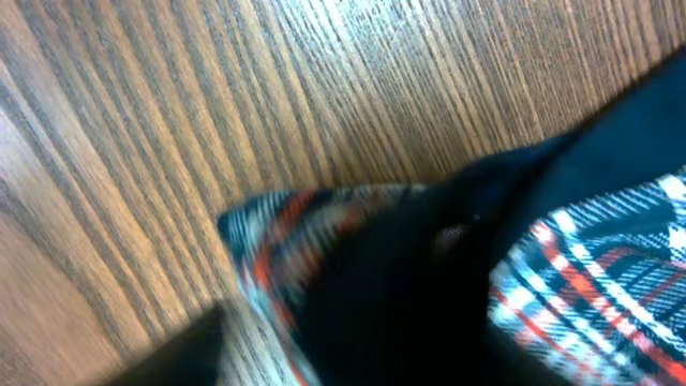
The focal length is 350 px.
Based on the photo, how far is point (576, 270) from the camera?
0.10m

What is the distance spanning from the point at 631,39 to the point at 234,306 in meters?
0.15

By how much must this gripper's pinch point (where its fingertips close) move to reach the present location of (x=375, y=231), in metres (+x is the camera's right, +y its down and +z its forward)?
(0.011, -0.023, 0.009)

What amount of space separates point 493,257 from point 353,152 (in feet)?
0.17

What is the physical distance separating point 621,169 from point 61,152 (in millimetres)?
171

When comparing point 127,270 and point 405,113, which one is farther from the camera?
point 127,270

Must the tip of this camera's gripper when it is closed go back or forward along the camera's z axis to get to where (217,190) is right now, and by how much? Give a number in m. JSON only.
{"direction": "forward", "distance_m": 0.018}

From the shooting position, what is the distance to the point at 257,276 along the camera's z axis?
114 millimetres

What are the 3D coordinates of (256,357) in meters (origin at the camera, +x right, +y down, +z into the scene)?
(-0.033, 0.062, 0.132)

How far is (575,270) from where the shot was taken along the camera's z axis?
4.13 inches

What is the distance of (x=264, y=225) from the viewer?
110 mm

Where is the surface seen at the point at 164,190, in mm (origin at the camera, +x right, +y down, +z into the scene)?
(-59, -1, 115)

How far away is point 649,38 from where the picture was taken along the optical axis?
9.2 cm

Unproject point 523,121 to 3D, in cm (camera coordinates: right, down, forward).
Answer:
(5.2, -2.1, 10.0)

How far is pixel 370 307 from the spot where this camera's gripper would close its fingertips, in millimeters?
13

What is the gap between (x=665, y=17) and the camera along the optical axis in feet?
0.30

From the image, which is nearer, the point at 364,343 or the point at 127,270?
the point at 364,343

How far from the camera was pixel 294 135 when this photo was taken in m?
0.11

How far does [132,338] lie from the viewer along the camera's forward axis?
134 mm

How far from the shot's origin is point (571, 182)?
0.10 metres

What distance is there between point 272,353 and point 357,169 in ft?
0.26

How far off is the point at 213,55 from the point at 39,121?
0.06 meters

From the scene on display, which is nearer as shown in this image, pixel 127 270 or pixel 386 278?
pixel 386 278

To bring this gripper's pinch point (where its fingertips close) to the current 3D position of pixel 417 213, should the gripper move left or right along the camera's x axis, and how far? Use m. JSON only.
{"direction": "right", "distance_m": 0.023}
